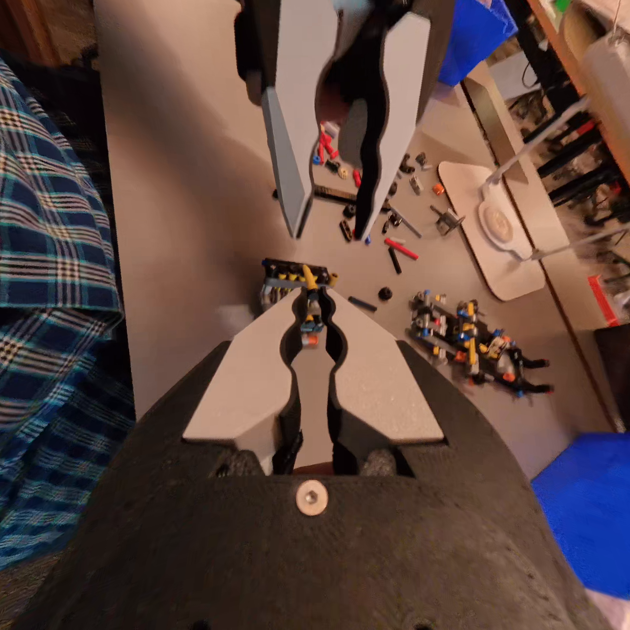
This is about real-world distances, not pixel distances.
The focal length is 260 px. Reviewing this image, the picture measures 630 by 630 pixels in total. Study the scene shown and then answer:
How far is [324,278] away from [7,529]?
0.961ft

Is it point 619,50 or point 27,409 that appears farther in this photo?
point 619,50

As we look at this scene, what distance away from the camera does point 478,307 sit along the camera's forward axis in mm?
338

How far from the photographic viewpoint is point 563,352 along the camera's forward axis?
1.308 feet

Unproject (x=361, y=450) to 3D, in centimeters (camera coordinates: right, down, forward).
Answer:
(1.3, 3.6, 7.1)

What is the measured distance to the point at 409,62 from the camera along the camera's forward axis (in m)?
0.127

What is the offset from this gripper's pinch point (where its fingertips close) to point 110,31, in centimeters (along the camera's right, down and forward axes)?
(-16.9, -21.8, 6.5)

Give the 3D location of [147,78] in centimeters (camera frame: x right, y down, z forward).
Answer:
(-14.0, -19.8, 22.1)

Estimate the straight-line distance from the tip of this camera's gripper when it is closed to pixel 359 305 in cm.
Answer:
10.9

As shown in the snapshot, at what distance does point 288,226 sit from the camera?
145 millimetres

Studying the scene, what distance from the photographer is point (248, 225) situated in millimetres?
224

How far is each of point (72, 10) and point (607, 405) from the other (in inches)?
75.79

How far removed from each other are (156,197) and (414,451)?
9.01 inches

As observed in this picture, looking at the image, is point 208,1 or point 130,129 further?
point 208,1

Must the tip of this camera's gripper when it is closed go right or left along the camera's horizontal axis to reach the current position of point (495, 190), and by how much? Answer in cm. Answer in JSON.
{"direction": "right", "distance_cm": 30.2}

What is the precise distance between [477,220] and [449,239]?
86 millimetres

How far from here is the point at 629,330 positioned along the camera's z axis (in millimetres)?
430

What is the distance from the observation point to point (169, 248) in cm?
19.1

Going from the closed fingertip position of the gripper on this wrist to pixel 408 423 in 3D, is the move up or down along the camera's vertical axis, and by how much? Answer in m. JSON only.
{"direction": "down", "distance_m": 0.042}

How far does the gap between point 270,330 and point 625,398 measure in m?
0.614

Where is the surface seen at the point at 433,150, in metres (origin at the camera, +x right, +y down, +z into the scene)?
(0.181, -0.251, 0.403)

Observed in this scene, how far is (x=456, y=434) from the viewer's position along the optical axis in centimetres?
6.5

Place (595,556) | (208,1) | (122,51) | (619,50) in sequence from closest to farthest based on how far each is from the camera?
(595,556) < (122,51) < (619,50) < (208,1)

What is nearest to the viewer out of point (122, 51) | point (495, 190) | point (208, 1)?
point (122, 51)

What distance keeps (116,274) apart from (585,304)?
0.704 meters

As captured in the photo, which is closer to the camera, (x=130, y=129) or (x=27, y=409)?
(x=27, y=409)

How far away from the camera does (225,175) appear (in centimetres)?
22.8
